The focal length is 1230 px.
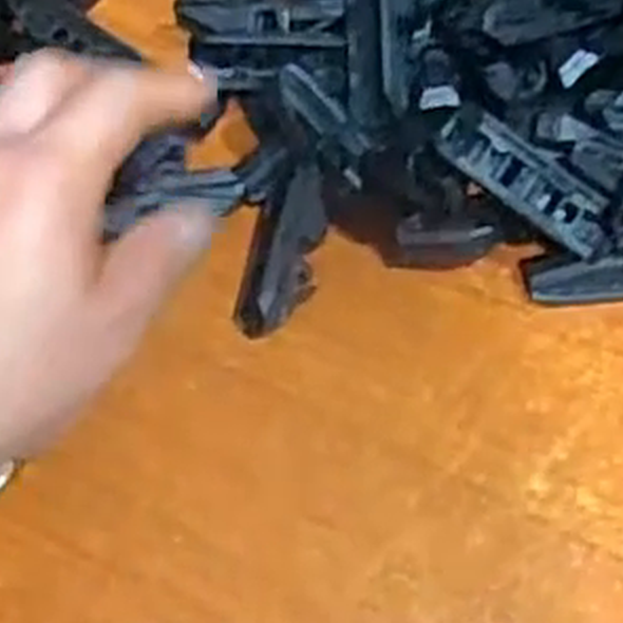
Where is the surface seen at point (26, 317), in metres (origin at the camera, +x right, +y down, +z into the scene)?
(-0.075, 0.002, 0.322)

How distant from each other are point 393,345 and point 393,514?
0.223 ft

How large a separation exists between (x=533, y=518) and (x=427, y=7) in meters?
0.198

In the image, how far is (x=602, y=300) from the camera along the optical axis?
18.53 inches

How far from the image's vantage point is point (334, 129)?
0.464 m

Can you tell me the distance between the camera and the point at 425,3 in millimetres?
480

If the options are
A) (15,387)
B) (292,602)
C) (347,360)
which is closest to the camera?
(15,387)

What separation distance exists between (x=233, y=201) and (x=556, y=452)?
0.152 m

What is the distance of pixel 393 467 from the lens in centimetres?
42.6

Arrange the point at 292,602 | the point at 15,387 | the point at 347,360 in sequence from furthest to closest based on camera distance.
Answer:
the point at 347,360 > the point at 292,602 > the point at 15,387

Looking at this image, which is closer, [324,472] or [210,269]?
[324,472]

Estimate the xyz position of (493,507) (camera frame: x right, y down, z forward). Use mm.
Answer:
(63, 68, 421)

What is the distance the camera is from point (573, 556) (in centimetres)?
41.4

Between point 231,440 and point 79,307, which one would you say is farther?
point 231,440

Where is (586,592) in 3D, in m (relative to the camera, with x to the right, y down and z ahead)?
(0.092, 0.094, 0.407)

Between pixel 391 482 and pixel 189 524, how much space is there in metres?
0.071

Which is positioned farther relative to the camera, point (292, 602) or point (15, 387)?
point (292, 602)

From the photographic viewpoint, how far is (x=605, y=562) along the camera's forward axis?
0.413 metres

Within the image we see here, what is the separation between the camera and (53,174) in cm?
33.4

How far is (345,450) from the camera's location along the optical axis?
1.400ft

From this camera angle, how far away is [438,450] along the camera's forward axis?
0.432 meters

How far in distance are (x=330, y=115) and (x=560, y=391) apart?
133 millimetres

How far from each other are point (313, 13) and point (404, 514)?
0.209 metres
